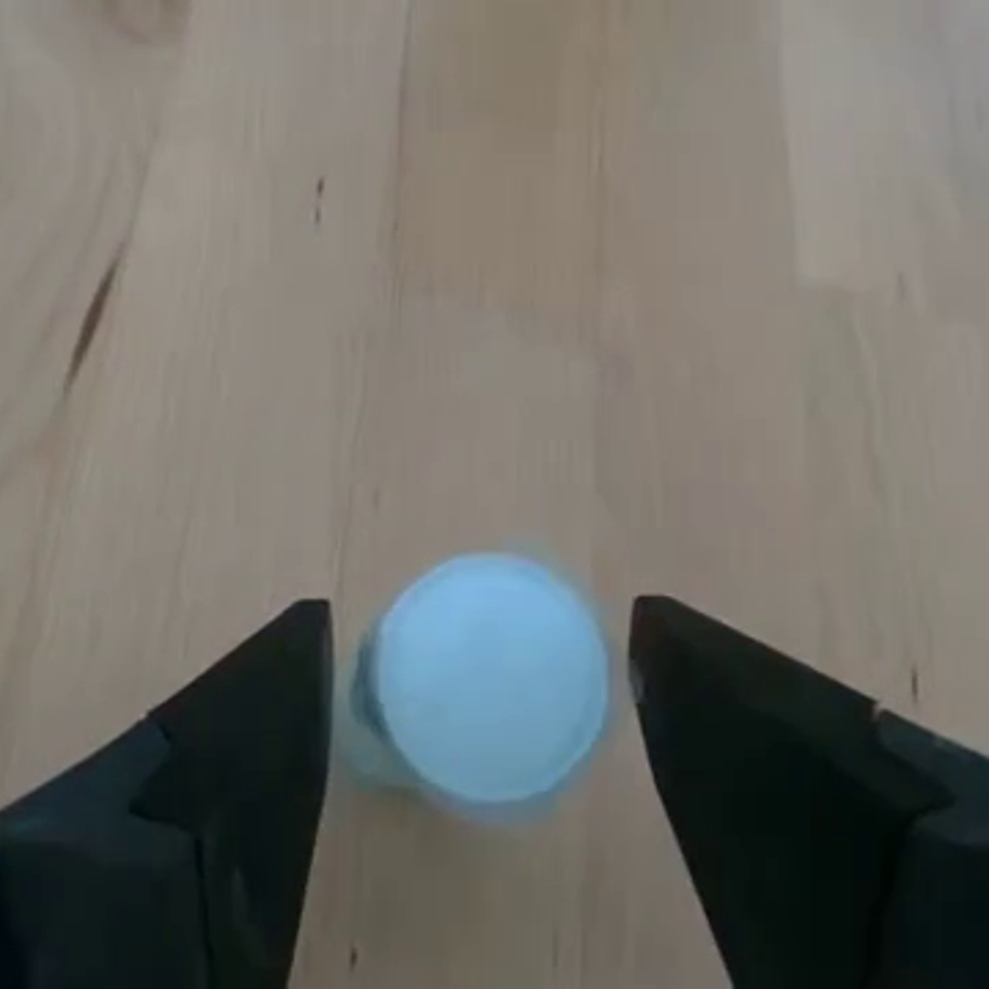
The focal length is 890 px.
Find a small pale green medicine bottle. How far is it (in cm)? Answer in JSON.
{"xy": [484, 679], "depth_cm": 9.1}
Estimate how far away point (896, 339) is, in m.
0.197
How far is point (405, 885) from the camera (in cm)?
14.2
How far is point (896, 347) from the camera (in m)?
0.197
